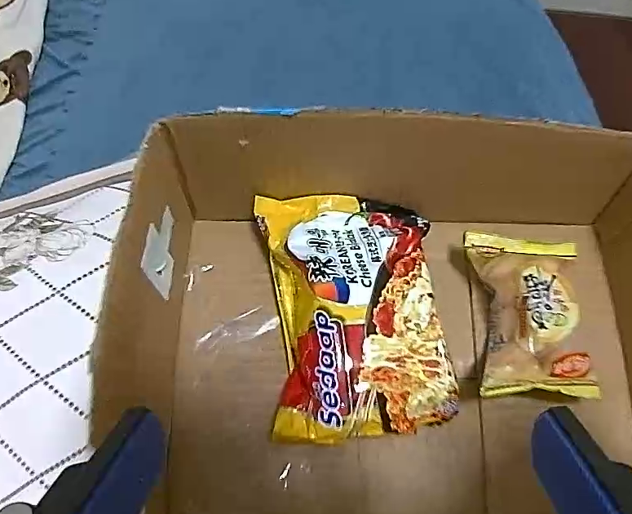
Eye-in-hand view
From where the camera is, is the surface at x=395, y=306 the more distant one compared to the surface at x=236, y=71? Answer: nope
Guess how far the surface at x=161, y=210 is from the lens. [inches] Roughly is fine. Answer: Around 11 inches.
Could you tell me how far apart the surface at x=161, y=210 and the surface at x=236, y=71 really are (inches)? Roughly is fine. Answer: roughly 30 inches
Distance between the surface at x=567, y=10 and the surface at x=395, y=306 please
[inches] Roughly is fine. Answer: Estimated: 78 inches.
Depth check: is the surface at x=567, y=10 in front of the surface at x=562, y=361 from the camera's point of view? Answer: nope
